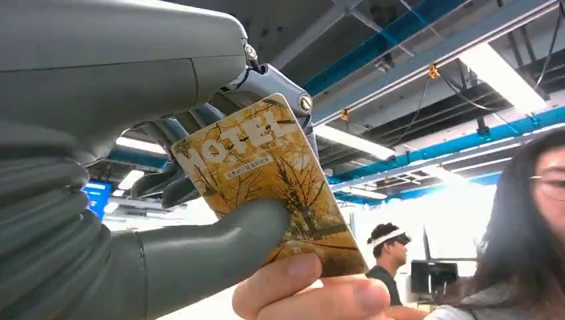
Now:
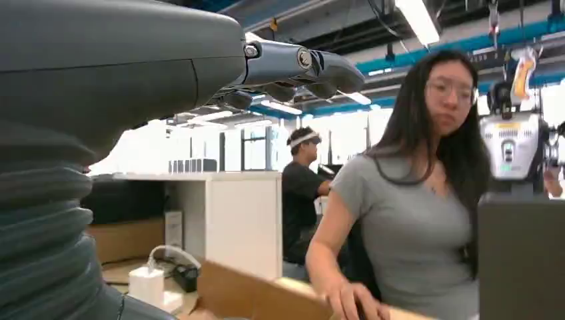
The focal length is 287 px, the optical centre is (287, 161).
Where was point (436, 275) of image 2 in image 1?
out of view
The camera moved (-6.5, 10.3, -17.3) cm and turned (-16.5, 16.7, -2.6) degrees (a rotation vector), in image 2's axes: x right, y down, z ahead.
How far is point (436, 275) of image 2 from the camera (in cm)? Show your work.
In image 1: out of view, so can't triangulate
Estimated depth ≈ 66.4 cm
